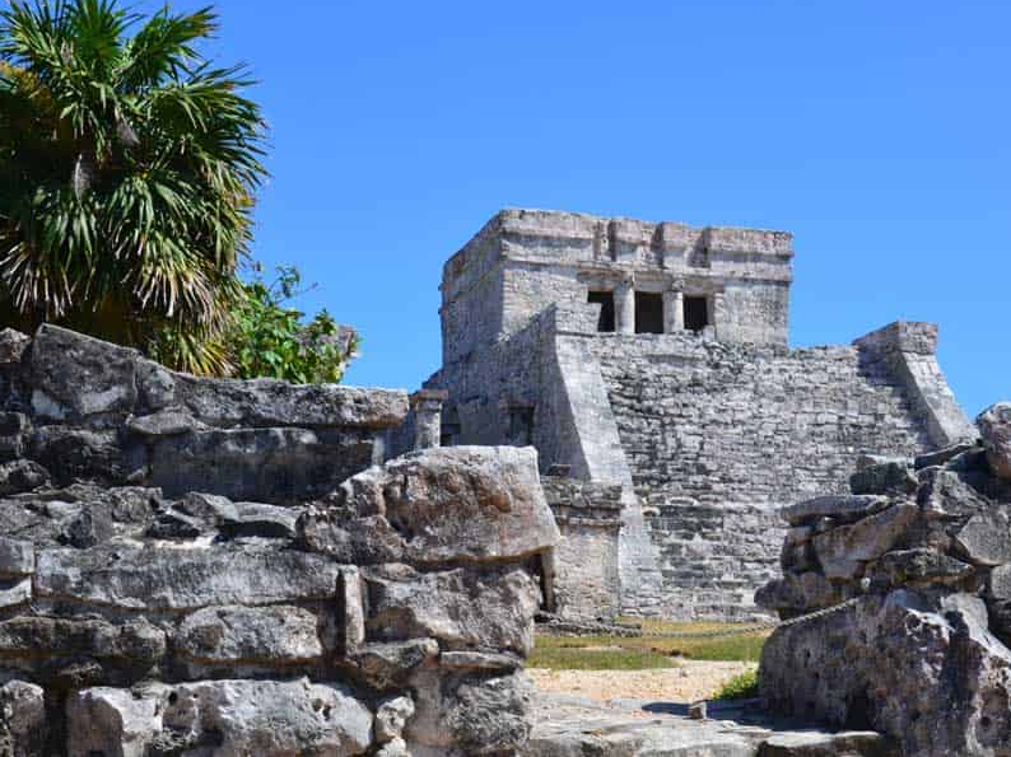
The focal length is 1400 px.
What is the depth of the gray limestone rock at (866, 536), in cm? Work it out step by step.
Endpoints: (818, 562), (919, 511)
Physical size ≈ 42.1 cm
Size in pixels = √((919 - 818)² + (562 - 511)²) = 113 px
Distance from the camera = focal length × physical size / size in pixels = 1400 × 42.1 / 113 = 521.6 cm
